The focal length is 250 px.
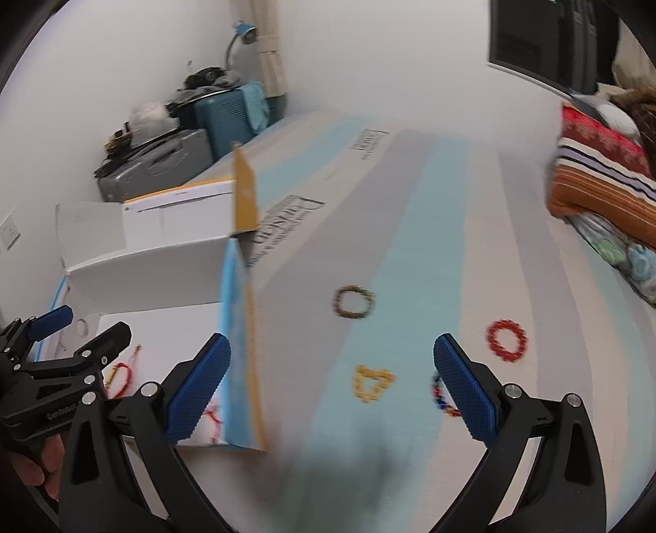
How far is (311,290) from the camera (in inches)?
15.11

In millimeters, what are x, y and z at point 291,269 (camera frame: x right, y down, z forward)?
(-72, 5, 417)

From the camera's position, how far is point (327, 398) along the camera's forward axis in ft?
0.88

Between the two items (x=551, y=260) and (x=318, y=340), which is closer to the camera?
(x=318, y=340)

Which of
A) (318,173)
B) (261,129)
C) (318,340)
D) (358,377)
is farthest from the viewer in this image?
(261,129)

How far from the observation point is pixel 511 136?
2.613ft

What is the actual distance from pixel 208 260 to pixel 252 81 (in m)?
1.11

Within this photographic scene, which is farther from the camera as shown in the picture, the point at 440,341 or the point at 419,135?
the point at 419,135

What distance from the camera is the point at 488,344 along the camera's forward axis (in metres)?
0.31

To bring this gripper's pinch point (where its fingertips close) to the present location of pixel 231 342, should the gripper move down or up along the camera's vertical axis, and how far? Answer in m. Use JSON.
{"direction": "down", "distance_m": 0.032}

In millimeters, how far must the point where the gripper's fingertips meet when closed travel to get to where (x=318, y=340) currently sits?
204

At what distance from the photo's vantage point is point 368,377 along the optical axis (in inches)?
11.15

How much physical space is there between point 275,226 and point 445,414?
17.83 inches

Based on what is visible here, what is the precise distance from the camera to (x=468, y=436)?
8.58 inches

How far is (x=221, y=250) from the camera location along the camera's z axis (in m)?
0.30

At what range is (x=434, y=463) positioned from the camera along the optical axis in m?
0.20

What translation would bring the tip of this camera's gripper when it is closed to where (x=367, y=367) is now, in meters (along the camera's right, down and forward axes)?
(0.040, 0.088, 0.166)

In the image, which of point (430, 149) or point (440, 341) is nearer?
point (440, 341)

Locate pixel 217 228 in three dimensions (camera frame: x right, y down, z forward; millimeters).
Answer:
(-250, -83, 491)

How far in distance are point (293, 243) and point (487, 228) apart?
1.485 ft

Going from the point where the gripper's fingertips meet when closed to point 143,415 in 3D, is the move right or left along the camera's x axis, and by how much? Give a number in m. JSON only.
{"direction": "left", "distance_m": 0.057}

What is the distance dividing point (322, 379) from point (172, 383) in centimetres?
24.2

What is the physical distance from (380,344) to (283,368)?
12.9 centimetres

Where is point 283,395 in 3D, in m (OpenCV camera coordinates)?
(-0.062, 0.153, 0.269)

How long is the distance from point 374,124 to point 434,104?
0.963 feet

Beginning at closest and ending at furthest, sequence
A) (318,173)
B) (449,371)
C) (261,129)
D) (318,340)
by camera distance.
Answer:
(449,371) → (318,340) → (318,173) → (261,129)

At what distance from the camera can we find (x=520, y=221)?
56.0cm
